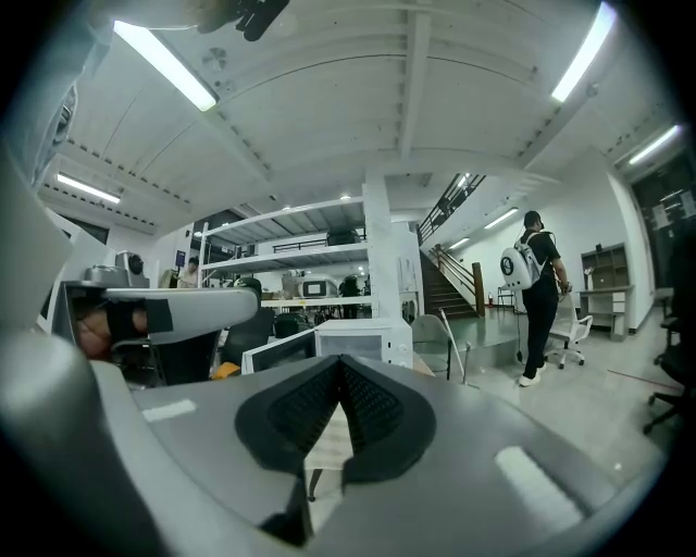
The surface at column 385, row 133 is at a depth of 1.56 meters.
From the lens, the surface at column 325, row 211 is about 1.49 meters away.
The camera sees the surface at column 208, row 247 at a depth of 4.44 meters.
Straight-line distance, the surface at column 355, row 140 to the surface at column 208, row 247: 5.47 meters.
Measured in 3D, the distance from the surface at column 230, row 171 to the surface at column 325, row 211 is 1.76 meters.
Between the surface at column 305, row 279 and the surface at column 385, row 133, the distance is 1.92 meters.
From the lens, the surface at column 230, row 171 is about 1.83 meters away.
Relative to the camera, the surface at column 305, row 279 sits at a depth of 1.50 meters.
